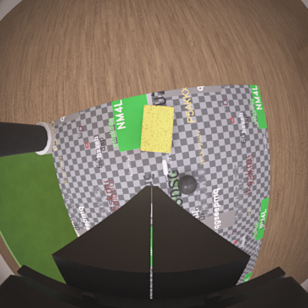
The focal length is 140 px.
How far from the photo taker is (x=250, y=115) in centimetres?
29.3

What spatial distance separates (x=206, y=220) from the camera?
32.2cm

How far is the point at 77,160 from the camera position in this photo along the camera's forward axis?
32.2 cm

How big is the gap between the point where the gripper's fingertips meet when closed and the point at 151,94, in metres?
0.235

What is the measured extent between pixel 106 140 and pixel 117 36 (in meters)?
1.262

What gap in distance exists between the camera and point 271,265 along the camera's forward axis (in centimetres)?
113.7

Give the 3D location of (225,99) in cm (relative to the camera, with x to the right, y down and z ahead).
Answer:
(16.7, -12.7, 29.3)

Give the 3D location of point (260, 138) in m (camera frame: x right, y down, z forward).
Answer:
(0.272, -0.040, 0.297)

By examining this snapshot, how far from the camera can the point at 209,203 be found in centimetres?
31.7

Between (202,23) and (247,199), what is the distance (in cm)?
153.4

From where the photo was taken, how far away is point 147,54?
99.3 centimetres

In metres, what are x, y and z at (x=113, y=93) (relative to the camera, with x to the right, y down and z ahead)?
(-0.323, -0.480, 1.037)

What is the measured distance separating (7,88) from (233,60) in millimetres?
2713

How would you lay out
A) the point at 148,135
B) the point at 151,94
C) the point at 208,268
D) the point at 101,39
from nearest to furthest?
the point at 208,268 → the point at 148,135 → the point at 151,94 → the point at 101,39

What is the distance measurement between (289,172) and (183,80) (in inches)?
55.98

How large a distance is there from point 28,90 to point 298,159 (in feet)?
10.124

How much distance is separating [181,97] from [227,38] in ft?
4.368

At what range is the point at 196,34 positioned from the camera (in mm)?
949

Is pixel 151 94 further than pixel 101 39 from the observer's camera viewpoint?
No

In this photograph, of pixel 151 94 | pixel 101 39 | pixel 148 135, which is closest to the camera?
pixel 148 135

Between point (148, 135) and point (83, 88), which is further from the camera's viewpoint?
point (83, 88)

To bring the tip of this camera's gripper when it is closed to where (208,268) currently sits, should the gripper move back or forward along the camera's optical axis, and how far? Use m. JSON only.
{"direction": "back", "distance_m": 0.112}

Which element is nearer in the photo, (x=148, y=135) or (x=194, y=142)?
(x=148, y=135)

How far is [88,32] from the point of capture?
984 millimetres

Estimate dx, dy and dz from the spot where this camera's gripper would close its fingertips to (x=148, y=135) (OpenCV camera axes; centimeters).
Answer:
(-0.9, -7.5, 13.7)

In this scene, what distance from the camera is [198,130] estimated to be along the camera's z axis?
0.995 ft

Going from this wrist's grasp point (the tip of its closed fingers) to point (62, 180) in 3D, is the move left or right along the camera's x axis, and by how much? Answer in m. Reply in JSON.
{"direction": "left", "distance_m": 0.245}
